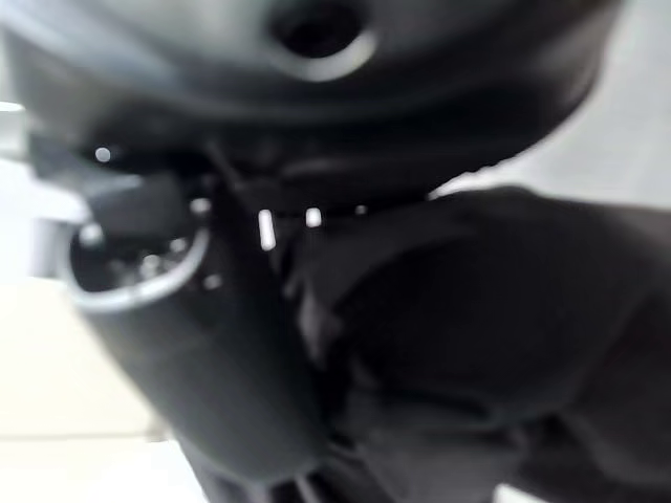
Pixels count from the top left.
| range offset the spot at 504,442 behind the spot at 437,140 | 37 mm |
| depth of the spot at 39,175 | 63 mm |
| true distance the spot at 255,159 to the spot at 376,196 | 36 mm |
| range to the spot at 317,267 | 108 mm |
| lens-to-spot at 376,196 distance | 89 mm |
